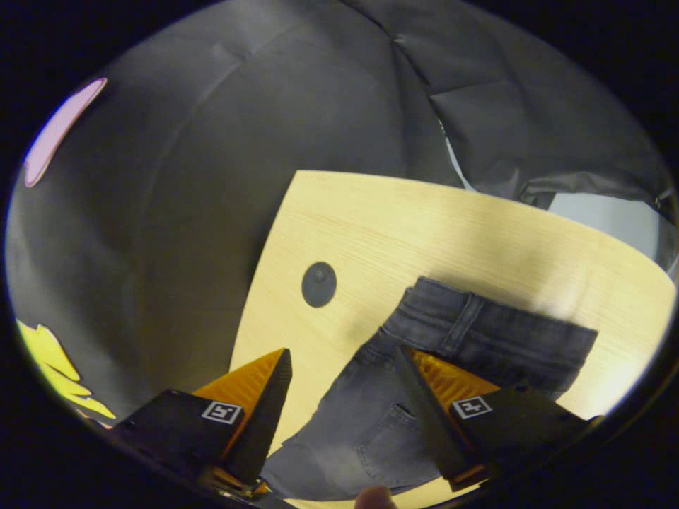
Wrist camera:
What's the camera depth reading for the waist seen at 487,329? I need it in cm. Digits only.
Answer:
12.0
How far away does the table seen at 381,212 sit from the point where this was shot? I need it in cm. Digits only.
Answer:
22.3
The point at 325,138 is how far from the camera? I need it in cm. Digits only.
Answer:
32.9
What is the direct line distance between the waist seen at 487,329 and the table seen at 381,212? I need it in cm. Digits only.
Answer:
15.6
